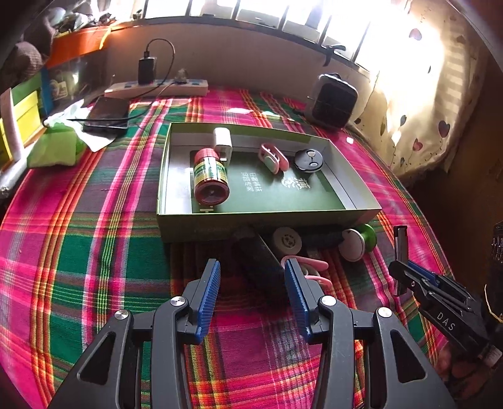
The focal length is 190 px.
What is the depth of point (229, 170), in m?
0.222
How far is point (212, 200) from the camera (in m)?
0.175
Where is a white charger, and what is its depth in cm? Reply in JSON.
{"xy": [222, 142], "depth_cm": 19.8}
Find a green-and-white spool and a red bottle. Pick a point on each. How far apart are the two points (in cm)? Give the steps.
Green-and-white spool: pixel (358, 244), depth ≈ 16.6 cm
Red bottle: pixel (209, 176), depth ≈ 16.1 cm
Offset in the image plane ≈ 15.2 cm
Depth offset = 16.6 − 16.1 = 0.5 cm
Distance = √(offset in the image plane² + depth offset²) = √(15.2² + 0.5²) = 15.2 cm
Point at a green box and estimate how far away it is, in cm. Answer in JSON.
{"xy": [220, 221], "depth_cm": 14.1}
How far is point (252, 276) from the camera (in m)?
0.138
